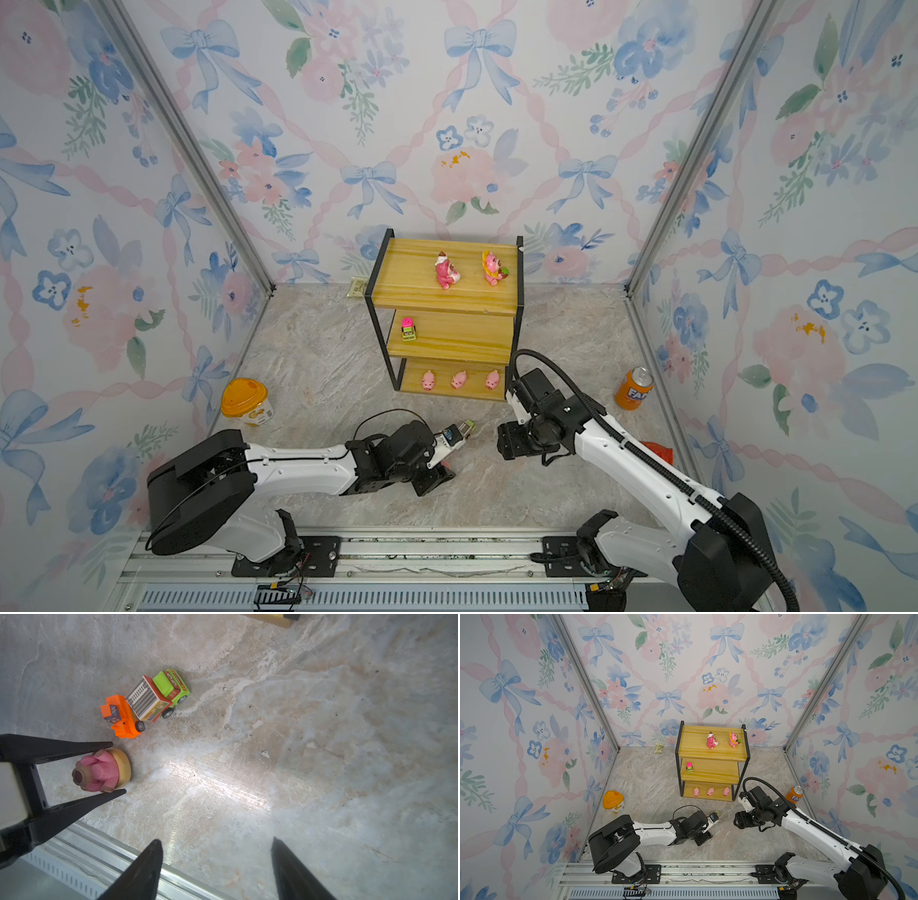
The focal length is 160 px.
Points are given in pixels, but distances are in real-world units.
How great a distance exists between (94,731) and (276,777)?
0.237 metres

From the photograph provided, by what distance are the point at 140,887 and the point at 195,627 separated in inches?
7.71

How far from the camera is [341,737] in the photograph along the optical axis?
0.479ft

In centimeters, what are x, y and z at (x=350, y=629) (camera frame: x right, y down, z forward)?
(10.9, -9.7, 13.0)

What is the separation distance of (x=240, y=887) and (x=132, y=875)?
18.5 centimetres

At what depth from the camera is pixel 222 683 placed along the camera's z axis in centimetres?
16.3

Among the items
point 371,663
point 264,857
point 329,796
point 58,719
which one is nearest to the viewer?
point 371,663

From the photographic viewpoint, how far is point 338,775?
0.152 m

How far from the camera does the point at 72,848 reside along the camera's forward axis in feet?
0.894

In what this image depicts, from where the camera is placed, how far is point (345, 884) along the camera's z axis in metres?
0.169

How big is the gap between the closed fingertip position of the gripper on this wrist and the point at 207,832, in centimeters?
11.3

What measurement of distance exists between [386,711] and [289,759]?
8.3 cm

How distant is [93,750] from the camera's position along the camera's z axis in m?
0.181

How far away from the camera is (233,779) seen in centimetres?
17.9

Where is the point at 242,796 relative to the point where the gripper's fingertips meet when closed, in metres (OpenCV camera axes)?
(0.029, -0.009, 0.086)

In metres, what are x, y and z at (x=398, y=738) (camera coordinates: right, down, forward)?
(0.154, -0.014, 0.136)

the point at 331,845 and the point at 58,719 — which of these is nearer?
the point at 331,845

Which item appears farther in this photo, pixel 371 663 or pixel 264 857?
pixel 264 857

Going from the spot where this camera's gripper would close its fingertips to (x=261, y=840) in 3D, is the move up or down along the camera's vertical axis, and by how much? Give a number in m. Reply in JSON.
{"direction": "down", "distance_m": 0.039}

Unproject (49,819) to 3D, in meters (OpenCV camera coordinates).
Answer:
(-0.142, 0.050, 0.135)

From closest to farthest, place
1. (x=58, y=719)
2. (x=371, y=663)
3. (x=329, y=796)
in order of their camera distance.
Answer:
(x=371, y=663) → (x=329, y=796) → (x=58, y=719)

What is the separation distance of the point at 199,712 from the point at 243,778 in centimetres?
8.3

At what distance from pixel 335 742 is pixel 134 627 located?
9.23 inches

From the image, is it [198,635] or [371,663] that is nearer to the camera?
[371,663]

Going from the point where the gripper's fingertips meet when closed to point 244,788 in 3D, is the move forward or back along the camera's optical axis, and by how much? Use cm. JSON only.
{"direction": "forward", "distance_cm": 8.3}

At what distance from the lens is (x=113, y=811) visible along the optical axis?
0.234 metres

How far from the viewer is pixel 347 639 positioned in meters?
0.132
